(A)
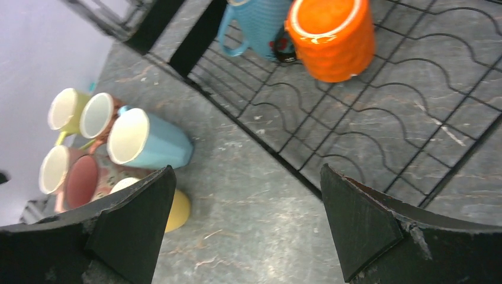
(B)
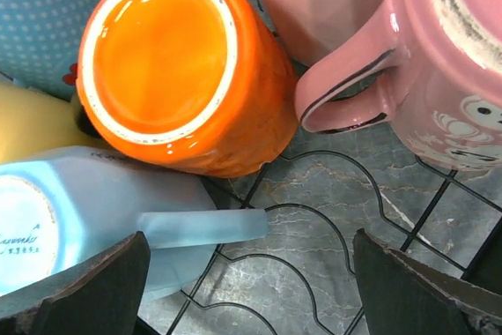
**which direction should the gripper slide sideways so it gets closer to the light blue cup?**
left

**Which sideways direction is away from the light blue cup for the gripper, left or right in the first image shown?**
right

